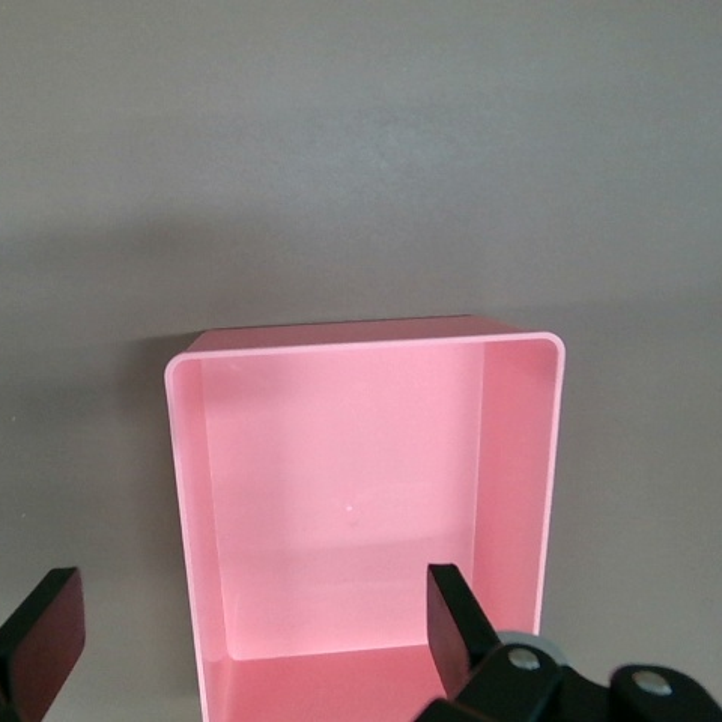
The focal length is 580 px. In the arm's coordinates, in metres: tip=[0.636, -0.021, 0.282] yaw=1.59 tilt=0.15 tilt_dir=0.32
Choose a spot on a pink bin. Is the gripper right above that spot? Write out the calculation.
Pink bin: at (348, 455)
Going straight down, the gripper lands at: (258, 345)
Error right in the image ≈ 0.069 m
Error up in the image ≈ -0.092 m
Image right, in the arm's axes = (cos(yaw), sin(yaw)) = (cos(1.59), sin(1.59)) = (-0.019, 1.000)
Image up, in the arm's axes = (-sin(yaw), cos(yaw)) = (-1.000, -0.019)
Move = error right · image right + error up · image up = 0.069 · (-0.019, 1.000) + (-0.092) · (-1.000, -0.019) = (0.091, 0.071) m
New position = tip + move = (0.636, -0.021) + (0.091, 0.071) = (0.727, 0.050) m
Distance to move = √(0.091² + 0.071²) = 0.115 m
Lined up (within 0.02 m)? 0.115 ≥ 0.02, so no
